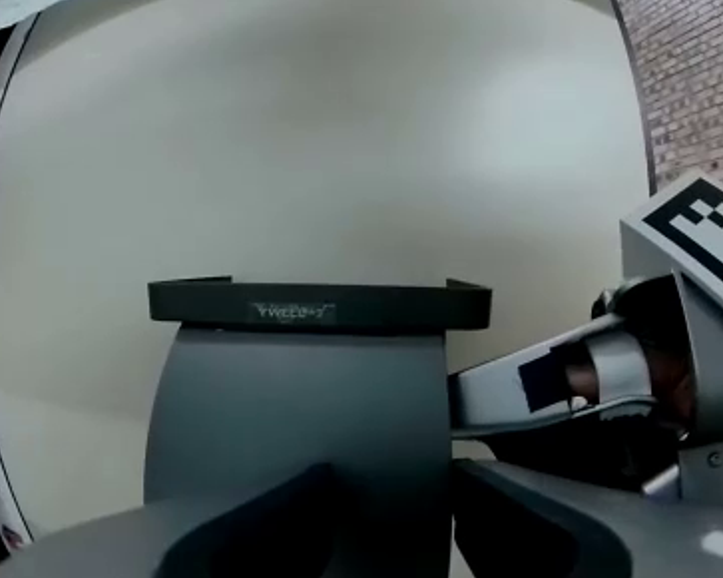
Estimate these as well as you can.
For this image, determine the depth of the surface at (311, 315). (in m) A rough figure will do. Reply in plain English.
The surface at (311, 315) lies at roughly 0.13 metres from the camera.

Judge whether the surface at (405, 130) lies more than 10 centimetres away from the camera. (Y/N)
Y

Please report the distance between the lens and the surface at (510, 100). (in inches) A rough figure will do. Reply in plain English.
Relative to the camera, the surface at (510, 100) sits at a depth of 9 inches.

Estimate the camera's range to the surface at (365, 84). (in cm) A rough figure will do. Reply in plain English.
The distance from the camera to the surface at (365, 84) is 24 centimetres.

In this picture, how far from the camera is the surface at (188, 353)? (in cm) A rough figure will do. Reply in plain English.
From the lens, the surface at (188, 353) is about 12 centimetres away.

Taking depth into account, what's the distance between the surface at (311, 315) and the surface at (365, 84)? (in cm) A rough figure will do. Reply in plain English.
A straight line from the surface at (311, 315) to the surface at (365, 84) would be 22 centimetres long.

